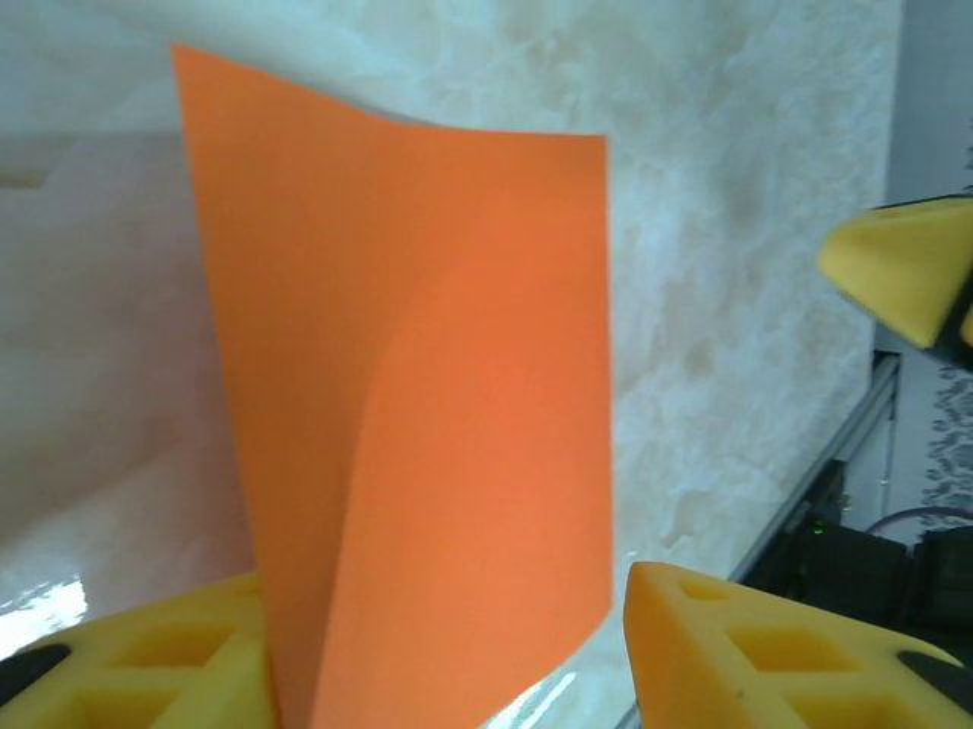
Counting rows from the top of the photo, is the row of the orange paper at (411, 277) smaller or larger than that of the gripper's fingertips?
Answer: smaller
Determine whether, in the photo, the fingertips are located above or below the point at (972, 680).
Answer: above
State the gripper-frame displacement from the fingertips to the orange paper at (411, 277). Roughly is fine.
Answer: 2 centimetres left, then 3 centimetres up, then 7 centimetres forward
